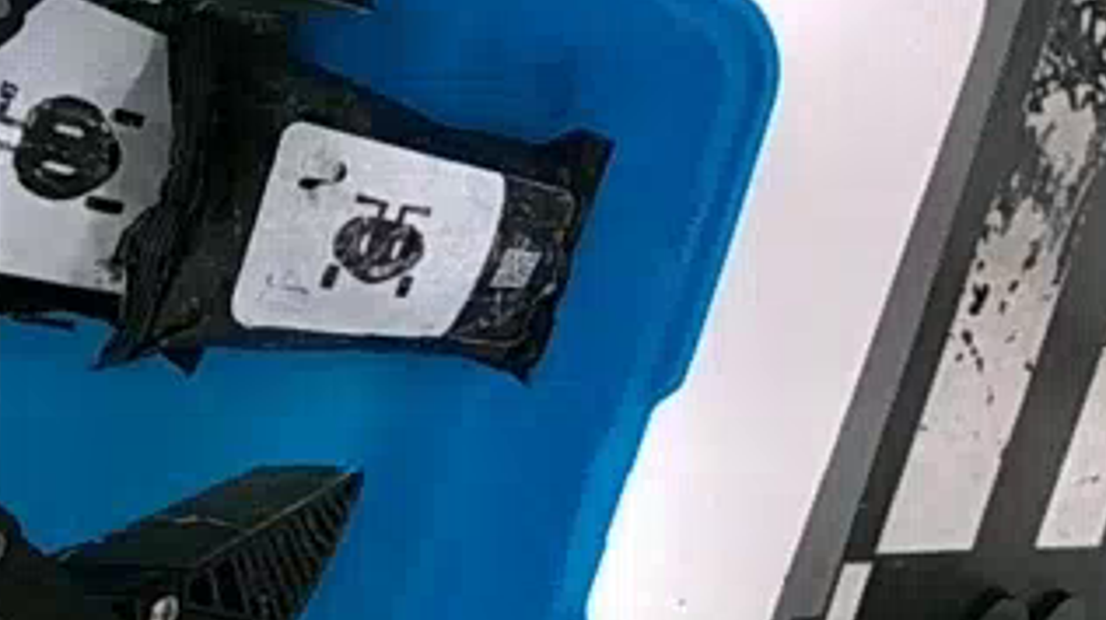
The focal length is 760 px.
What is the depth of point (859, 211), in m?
0.366
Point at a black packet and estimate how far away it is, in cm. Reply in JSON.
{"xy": [358, 229], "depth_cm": 19.4}
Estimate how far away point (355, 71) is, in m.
0.237
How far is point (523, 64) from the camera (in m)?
0.263
